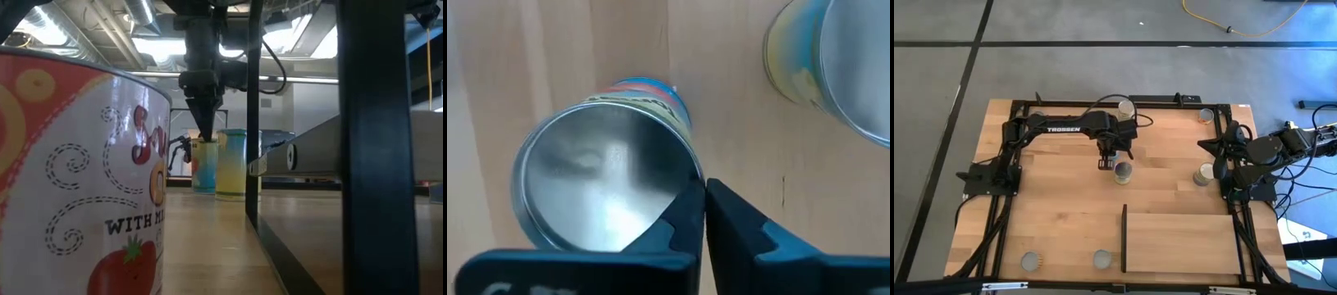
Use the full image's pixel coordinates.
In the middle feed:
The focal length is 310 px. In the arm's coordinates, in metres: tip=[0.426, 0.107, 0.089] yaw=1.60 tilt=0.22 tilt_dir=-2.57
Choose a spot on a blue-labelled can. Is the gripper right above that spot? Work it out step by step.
Blue-labelled can: pixel (597, 183)
Spot straight below the gripper: (706, 146)
Offset right in the picture ≈ -0.041 m
Offset up in the picture ≈ 0.001 m
Picture right, in the arm's axes = (cos(yaw), sin(yaw)) = (cos(1.60), sin(1.60)) = (-0.029, 1.000)
Picture up, in the arm's axes = (-sin(yaw), cos(yaw)) = (-1.000, -0.029)
Move = offset right · picture right + offset up · picture up = -0.041 · (-0.029, 1.000) + 0.001 · (-1.000, -0.029) = (0.000, -0.041) m
Target = tip + move = (0.426, 0.107) + (0.000, -0.041) = (0.426, 0.066) m
Distance to move = √(0.000² + (-0.041)²) = 0.041 m
Lined up (within 0.02 m)? 0.041 ≥ 0.02, so no
